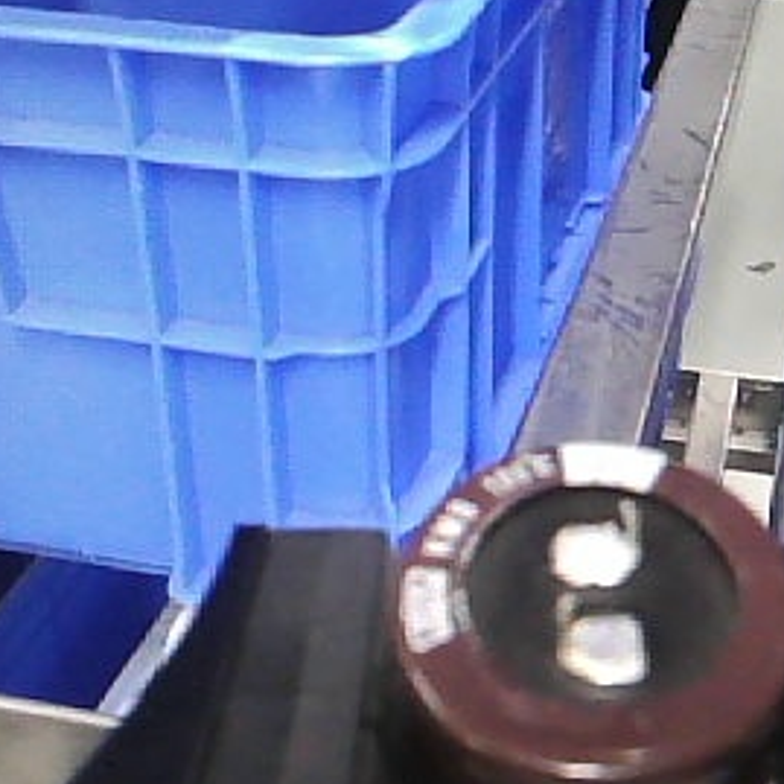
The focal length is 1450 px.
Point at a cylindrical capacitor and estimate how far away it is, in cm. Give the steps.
Position in the image: (598, 633)
Edge pixels: (415, 715), (776, 715)
Apparent size = 776 − 415 = 361 px
Physical size ≈ 2.3 cm
Depth = focal length × physical size / apparent size = 1450 × 2.3 / 361 = 9.2 cm
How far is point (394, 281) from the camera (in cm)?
33.4
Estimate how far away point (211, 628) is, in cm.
9.8
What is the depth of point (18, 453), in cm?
36.9
